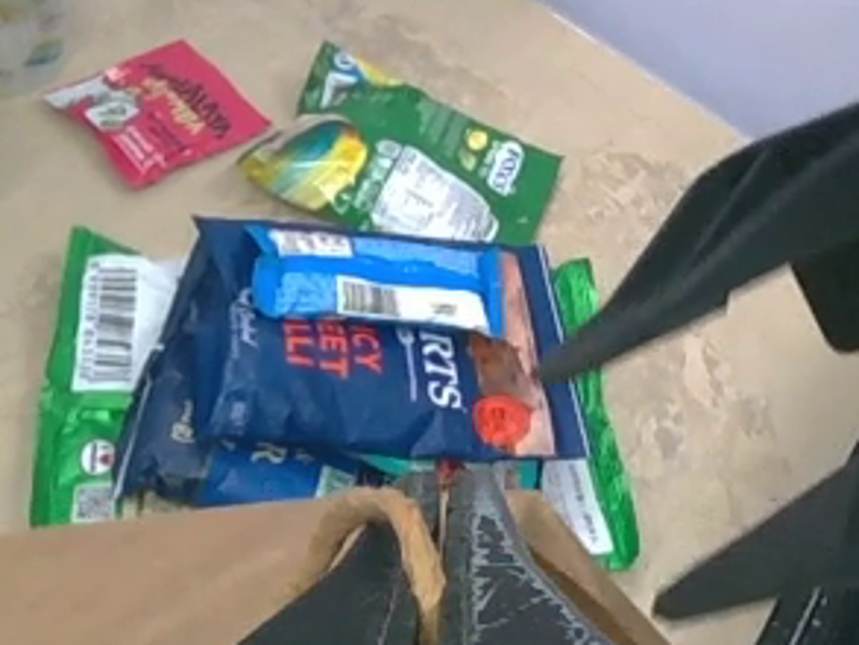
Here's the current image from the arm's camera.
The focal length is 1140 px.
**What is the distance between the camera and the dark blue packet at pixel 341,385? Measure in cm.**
52.5 cm

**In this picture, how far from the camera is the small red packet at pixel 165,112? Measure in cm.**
68.0 cm

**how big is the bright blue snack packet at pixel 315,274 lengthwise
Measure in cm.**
12.7 cm

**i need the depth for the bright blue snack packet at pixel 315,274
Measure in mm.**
546 mm

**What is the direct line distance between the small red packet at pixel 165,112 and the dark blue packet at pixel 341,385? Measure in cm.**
25.2 cm

